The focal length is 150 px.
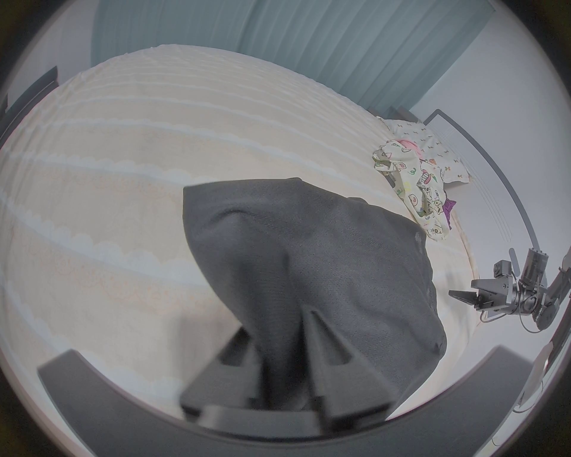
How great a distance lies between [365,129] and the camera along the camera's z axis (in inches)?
18.65

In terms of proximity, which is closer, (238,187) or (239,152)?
(238,187)

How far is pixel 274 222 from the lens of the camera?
127 millimetres

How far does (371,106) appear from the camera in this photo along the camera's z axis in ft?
3.734

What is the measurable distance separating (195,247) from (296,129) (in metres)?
0.239

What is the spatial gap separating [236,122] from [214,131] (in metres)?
0.042

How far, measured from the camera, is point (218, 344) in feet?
0.250

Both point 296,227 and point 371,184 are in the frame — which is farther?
point 371,184

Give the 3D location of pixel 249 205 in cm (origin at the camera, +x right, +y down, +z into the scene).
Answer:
(-2.8, -1.9, 12.4)

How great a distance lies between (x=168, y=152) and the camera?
12.0cm

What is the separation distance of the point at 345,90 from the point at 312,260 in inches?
62.99

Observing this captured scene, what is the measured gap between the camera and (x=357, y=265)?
0.146m

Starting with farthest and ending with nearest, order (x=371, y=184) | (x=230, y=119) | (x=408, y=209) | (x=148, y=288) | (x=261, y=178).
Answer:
1. (x=408, y=209)
2. (x=371, y=184)
3. (x=230, y=119)
4. (x=261, y=178)
5. (x=148, y=288)

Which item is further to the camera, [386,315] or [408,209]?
[408,209]

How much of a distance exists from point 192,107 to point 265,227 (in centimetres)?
21.3

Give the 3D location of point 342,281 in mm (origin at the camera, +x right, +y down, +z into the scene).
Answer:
(52, 48, 131)

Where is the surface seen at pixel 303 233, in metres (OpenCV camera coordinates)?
(0.017, 0.004, 0.136)

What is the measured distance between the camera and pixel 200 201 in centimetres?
11.5

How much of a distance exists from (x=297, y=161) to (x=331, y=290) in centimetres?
15.5

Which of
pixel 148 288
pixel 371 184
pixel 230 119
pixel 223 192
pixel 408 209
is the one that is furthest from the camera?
pixel 408 209

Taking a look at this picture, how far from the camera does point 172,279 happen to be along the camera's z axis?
82 millimetres

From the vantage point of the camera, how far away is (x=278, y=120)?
226 millimetres

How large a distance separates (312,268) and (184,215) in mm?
110
